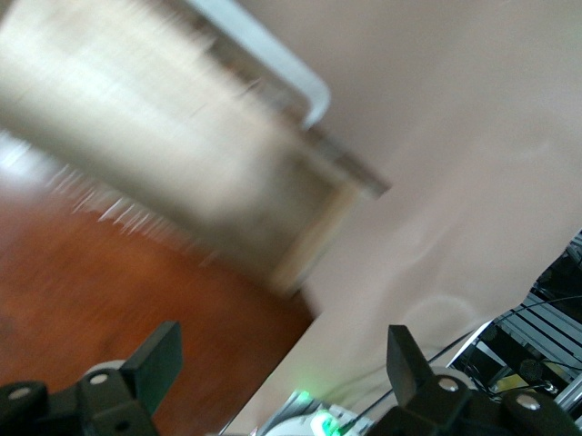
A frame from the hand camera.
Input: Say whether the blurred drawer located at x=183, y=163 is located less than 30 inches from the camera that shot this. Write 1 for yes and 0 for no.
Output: 1
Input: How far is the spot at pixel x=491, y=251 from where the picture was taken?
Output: 24.6 inches
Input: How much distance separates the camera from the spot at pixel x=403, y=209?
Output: 21.5 inches
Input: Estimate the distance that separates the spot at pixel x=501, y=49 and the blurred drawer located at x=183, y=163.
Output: 18.3 inches
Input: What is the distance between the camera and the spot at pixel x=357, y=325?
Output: 24.0 inches
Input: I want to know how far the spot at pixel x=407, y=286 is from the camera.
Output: 23.9 inches
